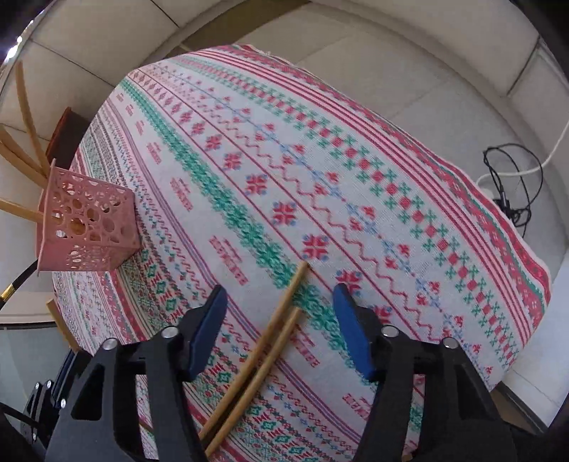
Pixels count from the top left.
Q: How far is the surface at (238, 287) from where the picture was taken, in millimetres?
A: It's roughly 140 mm from the lens.
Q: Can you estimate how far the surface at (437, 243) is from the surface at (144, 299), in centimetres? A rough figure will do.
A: It comes to 23 cm.
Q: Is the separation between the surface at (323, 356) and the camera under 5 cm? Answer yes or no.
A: no
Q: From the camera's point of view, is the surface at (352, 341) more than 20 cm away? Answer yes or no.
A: no
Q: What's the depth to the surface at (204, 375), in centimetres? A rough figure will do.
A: It's roughly 14 cm from the lens.
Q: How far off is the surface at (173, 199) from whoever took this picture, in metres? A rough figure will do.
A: Looks like 0.17 m.
